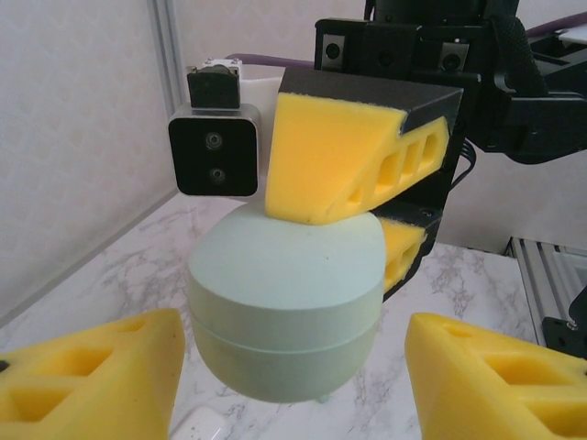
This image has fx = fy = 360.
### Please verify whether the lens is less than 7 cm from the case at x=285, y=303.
Yes.

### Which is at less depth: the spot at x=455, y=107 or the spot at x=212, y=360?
The spot at x=212, y=360.

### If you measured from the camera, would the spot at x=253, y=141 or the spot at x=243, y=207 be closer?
The spot at x=243, y=207.

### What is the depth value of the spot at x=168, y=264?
61.1 cm.

